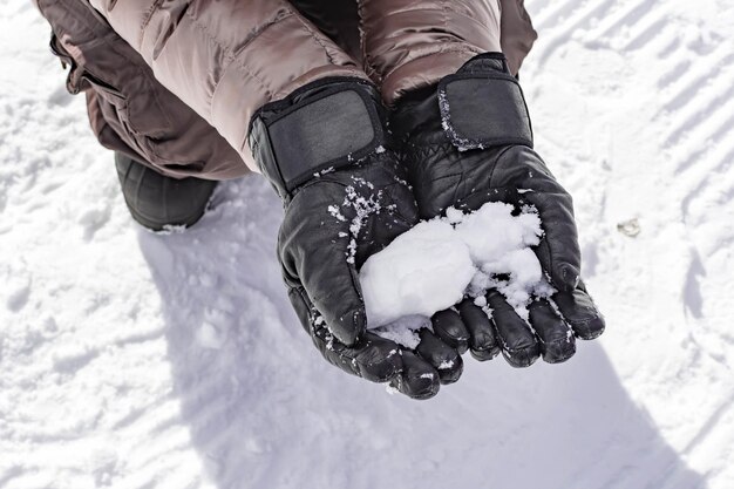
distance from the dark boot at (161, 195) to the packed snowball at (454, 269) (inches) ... 15.8
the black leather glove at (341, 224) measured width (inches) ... 4.3
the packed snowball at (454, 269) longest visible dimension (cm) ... 14.4
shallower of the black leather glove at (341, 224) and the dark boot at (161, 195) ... black leather glove
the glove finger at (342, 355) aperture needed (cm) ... 3.4
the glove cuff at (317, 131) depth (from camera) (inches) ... 33.4
